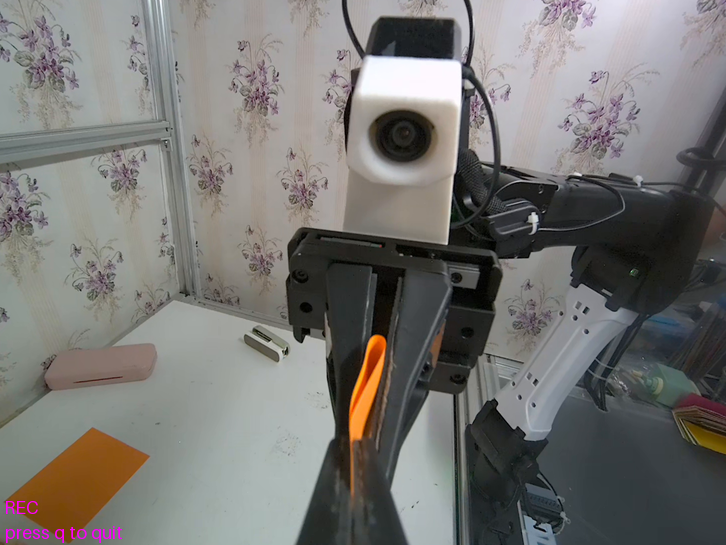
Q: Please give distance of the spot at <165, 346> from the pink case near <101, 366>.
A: approx. 11.6 centimetres
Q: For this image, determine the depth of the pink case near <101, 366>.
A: approx. 61.1 centimetres
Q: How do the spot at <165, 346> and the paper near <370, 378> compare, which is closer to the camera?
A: the paper near <370, 378>
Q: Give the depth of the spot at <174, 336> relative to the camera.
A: approx. 74.0 centimetres
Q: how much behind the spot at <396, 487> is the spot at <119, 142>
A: approx. 11.5 centimetres
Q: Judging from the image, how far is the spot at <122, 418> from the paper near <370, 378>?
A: approx. 64.5 centimetres
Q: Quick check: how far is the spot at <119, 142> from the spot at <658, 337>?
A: approx. 124.0 centimetres
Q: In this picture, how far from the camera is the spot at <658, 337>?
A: approx. 79.8 centimetres
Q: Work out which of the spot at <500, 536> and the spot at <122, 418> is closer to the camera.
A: the spot at <500, 536>
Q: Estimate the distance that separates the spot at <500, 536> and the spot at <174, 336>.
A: approx. 69.7 centimetres
